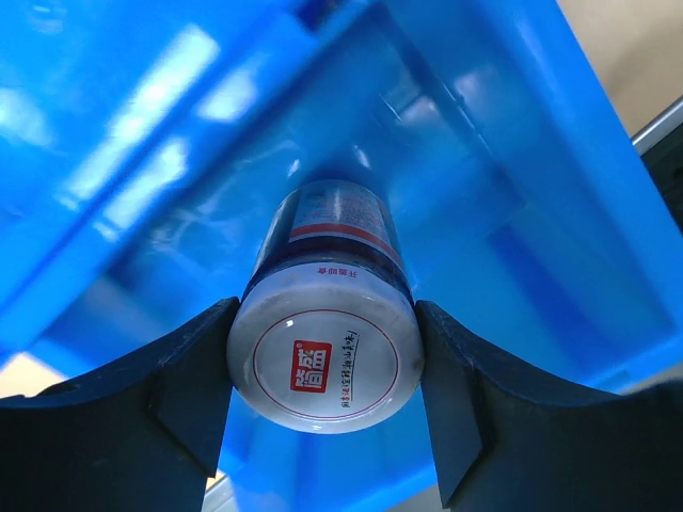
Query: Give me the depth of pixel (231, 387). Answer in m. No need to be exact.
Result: About 0.13m from the camera.
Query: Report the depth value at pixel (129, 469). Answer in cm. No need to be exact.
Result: Maybe 7cm.
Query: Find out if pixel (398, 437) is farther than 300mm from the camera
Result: No.
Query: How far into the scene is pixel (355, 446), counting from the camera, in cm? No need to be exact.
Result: 19cm.
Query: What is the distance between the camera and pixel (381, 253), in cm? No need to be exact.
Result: About 14cm from the camera.
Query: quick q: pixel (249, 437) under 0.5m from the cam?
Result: Yes.
